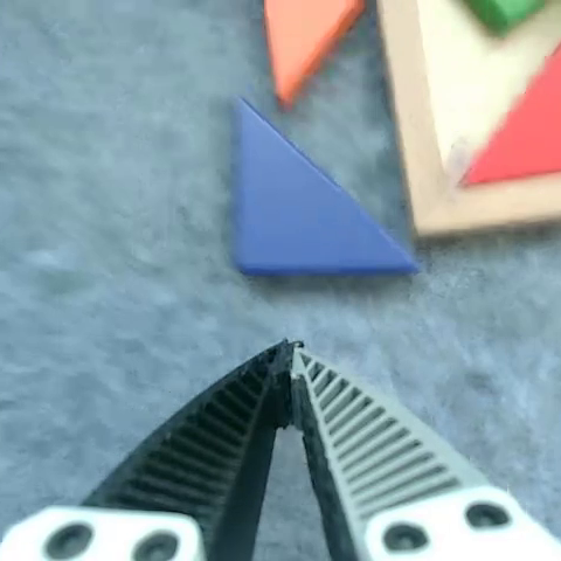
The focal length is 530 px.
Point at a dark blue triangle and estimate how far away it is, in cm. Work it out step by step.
Pixel: (300, 224)
Edge pixels: (249, 273), (332, 181)
Apparent span = √((332 - 249)² + (273 - 181)²) = 124 px
True span ≈ 3.2 cm
Distance from the camera = focal length · true span / apparent span = 530 · 3.2 / 124 = 13.7 cm
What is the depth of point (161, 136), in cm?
15.0
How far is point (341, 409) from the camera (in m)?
0.10
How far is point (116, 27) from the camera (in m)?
0.15
